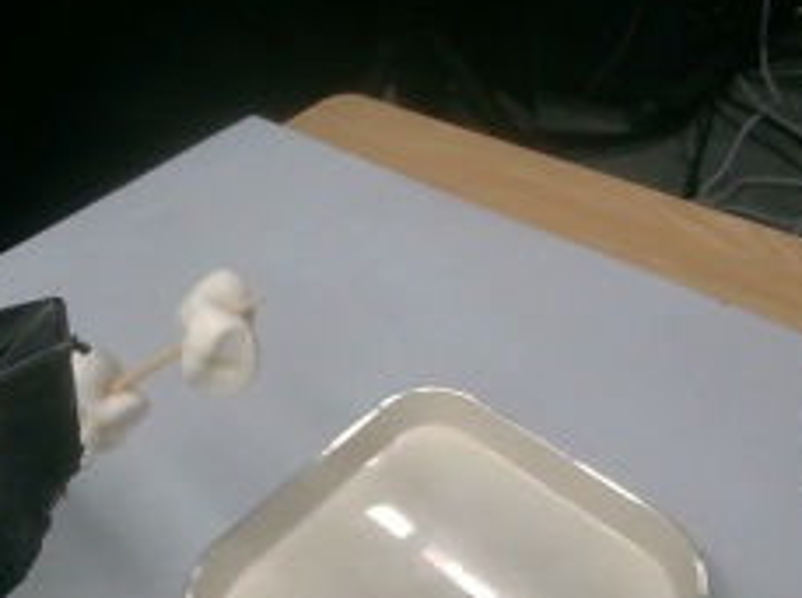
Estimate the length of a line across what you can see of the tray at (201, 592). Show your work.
Actual size ~ 17.9 cm
Opposite edges: (211, 547), (691, 547)
Size in the image = 691 - 211 = 480 px
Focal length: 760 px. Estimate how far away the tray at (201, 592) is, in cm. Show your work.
Distance from the camera = focal length * actual size / size in the image = 760 * 17.9 / 480 = 28.3 cm
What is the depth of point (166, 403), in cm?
38.8
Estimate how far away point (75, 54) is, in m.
0.91
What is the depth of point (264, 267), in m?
0.46
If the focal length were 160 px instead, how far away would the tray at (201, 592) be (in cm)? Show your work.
Distance from the camera = focal length * actual size / size in the image = 160 * 17.9 / 480 = 6.0 cm
